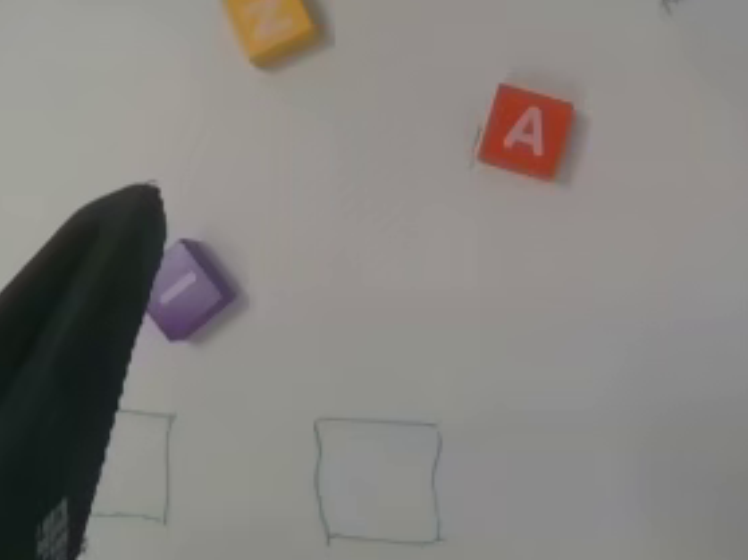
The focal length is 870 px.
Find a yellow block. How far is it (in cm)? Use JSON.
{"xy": [274, 25], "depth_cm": 34.3}
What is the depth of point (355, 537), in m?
0.347
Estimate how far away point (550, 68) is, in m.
0.350
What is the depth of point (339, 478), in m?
0.348
